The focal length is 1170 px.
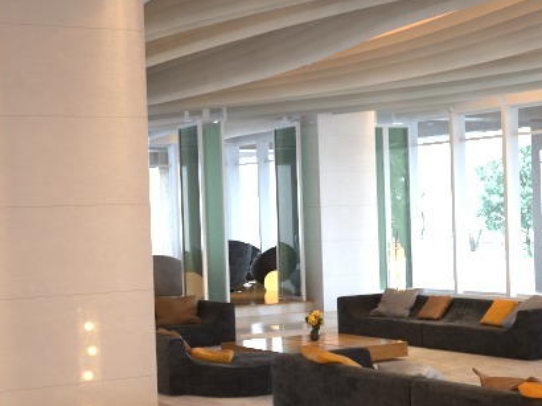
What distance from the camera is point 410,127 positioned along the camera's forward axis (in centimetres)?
2253

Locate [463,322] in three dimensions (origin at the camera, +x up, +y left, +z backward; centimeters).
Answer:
(-151, -243, -1486)

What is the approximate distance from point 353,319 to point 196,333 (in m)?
2.19

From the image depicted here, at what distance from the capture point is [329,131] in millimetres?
20983

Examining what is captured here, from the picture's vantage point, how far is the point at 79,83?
8247mm

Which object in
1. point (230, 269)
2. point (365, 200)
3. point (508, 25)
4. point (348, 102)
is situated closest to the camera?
point (508, 25)

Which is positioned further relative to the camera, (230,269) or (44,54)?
(230,269)

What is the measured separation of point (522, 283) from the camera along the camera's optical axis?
20352 mm

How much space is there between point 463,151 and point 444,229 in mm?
1539

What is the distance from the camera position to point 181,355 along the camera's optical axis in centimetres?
1143

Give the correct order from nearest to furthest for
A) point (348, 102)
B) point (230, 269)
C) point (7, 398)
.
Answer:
point (7, 398) → point (348, 102) → point (230, 269)

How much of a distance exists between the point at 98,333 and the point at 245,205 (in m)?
20.1

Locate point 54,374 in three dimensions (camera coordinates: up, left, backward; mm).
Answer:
(-1195, 1503, -8080)

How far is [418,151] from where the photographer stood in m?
22.7

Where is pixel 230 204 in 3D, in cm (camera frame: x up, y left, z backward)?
(-4, 99, -2851)

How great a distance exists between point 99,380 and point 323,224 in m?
12.8

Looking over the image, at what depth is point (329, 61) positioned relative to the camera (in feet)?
53.2

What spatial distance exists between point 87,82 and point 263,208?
62.8ft

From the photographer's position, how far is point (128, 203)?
8415mm

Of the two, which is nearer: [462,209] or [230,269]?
[462,209]

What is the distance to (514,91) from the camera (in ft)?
59.8

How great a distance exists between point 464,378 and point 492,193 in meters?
9.38

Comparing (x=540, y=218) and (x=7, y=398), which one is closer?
(x=7, y=398)
